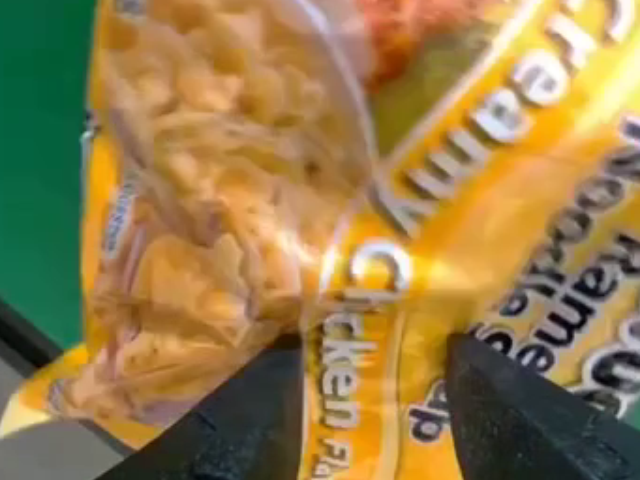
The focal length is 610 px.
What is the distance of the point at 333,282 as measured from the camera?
86 mm

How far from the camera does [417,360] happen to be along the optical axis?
0.097 meters

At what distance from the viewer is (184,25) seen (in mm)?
81

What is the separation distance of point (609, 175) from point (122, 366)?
7.6cm

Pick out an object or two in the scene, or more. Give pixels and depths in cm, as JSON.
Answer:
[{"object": "yellow creamy chicken packet", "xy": [485, 173], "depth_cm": 8.1}]

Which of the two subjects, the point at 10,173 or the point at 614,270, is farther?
the point at 10,173

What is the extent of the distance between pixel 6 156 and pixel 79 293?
0.112 feet

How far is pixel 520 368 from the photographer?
88 millimetres

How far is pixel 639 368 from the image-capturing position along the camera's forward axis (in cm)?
9.5

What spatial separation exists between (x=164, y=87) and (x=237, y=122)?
1.1 centimetres

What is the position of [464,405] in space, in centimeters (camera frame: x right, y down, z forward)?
(2.3, 2.6, 9.6)

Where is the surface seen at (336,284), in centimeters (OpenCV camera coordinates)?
(0.2, 0.6, 8.6)

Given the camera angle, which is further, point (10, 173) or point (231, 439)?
point (10, 173)

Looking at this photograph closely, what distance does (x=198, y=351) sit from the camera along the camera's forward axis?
0.300 feet

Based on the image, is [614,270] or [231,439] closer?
[231,439]

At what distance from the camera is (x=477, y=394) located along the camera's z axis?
9.0 cm

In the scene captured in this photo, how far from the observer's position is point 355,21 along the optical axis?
0.246 feet
